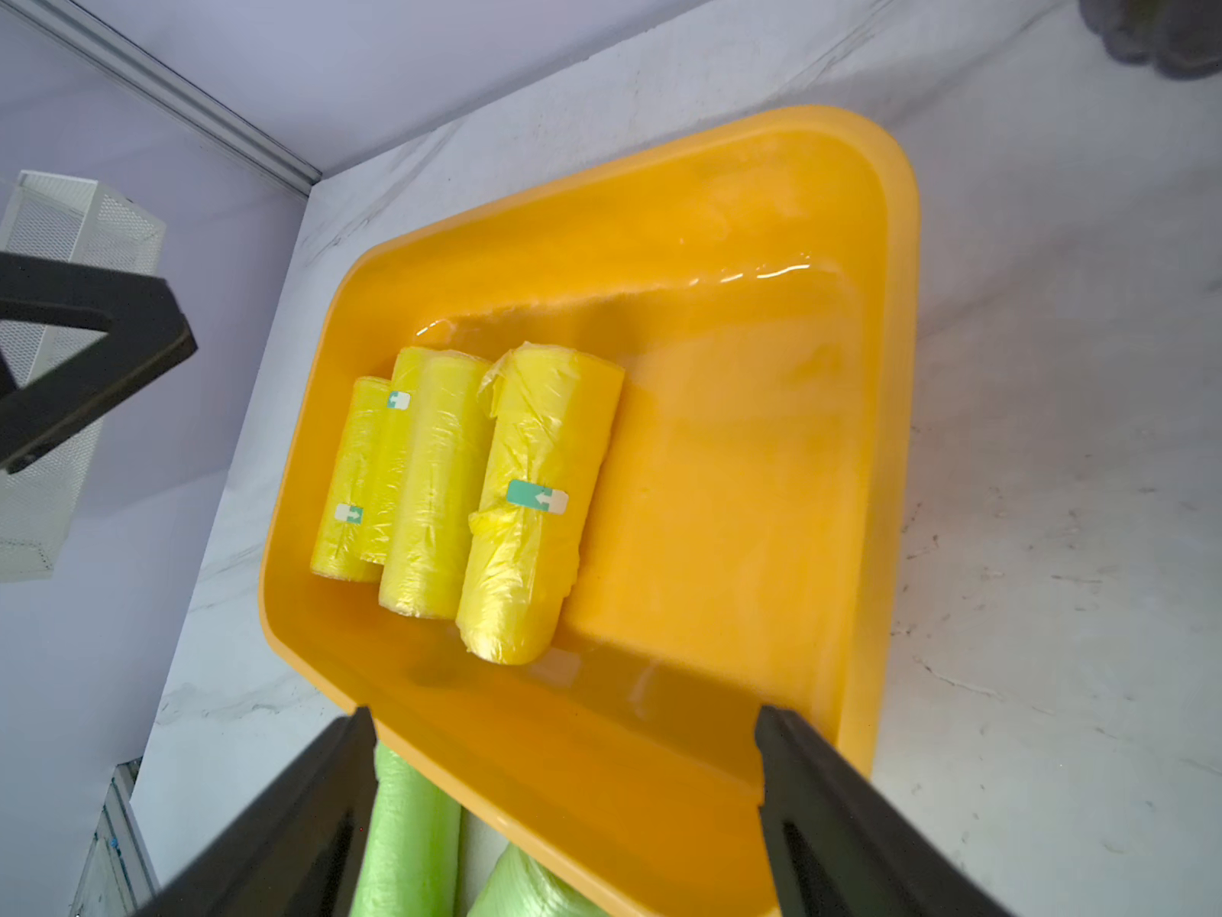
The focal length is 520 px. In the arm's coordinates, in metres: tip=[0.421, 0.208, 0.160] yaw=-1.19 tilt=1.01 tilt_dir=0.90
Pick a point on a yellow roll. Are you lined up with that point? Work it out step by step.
Yellow roll: at (554, 390)
Spot straight below the gripper: (786, 700)
Offset right in the picture ≈ -0.071 m
Offset up in the picture ≈ 0.123 m
Picture right, in the arm's axes = (cos(yaw), sin(yaw)) = (cos(-1.19), sin(-1.19)) = (0.372, -0.928)
Picture up, in the arm's axes = (-sin(yaw), cos(yaw)) = (0.928, 0.372)
Move = offset right * picture right + offset up * picture up = -0.071 * (0.372, -0.928) + 0.123 * (0.928, 0.372) = (0.088, 0.112) m
Target = tip + move = (0.421, 0.208) + (0.088, 0.112) = (0.509, 0.320) m
Length of the move = sqrt(0.088^2 + 0.112^2) = 0.142 m
Lined up (within 0.02 m)? 0.142 >= 0.02, so no
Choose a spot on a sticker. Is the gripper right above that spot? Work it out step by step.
Sticker: at (529, 494)
Spot straight below the gripper: (786, 700)
Offset right in the picture ≈ -0.087 m
Offset up in the picture ≈ 0.079 m
Picture right, in the arm's axes = (cos(yaw), sin(yaw)) = (cos(-1.19), sin(-1.19)) = (0.372, -0.928)
Picture up, in the arm's axes = (-sin(yaw), cos(yaw)) = (0.928, 0.372)
Move = offset right * picture right + offset up * picture up = -0.087 * (0.372, -0.928) + 0.079 * (0.928, 0.372) = (0.041, 0.110) m
Target = tip + move = (0.421, 0.208) + (0.041, 0.110) = (0.462, 0.318) m
Length of the move = sqrt(0.041^2 + 0.110^2) = 0.117 m
Lined up (within 0.02 m)? 0.117 >= 0.02, so no
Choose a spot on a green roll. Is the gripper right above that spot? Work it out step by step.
Green roll: at (412, 851)
Spot straight below the gripper: (786, 700)
Offset right in the picture ≈ -0.174 m
Offset up in the picture ≈ -0.069 m
Picture right, in the arm's axes = (cos(yaw), sin(yaw)) = (cos(-1.19), sin(-1.19)) = (0.372, -0.928)
Picture up, in the arm's axes = (-sin(yaw), cos(yaw)) = (0.928, 0.372)
Move = offset right * picture right + offset up * picture up = -0.174 * (0.372, -0.928) + (-0.069) * (0.928, 0.372) = (-0.129, 0.136) m
Target = tip + move = (0.421, 0.208) + (-0.129, 0.136) = (0.292, 0.344) m
Length of the move = sqrt((-0.129)^2 + 0.136^2) = 0.187 m
Lined up (within 0.02 m)? 0.187 >= 0.02, so no
